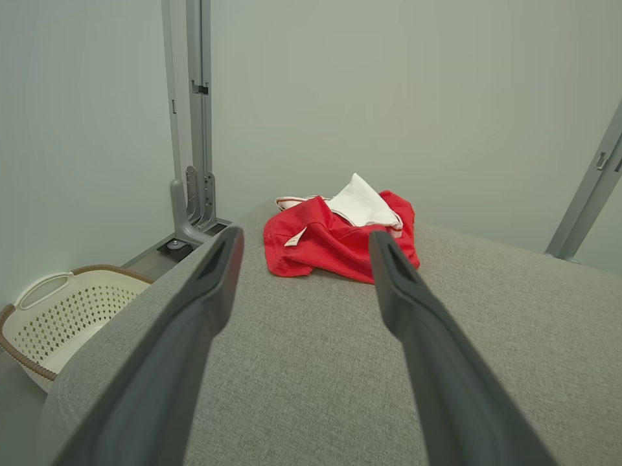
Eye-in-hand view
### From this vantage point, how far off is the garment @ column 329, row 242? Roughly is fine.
approximately 14 inches

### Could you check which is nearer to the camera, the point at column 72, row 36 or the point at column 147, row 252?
the point at column 72, row 36

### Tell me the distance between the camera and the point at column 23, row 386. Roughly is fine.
approximately 20 inches

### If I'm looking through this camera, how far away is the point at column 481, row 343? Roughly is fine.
approximately 12 inches

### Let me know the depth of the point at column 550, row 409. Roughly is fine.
approximately 10 inches

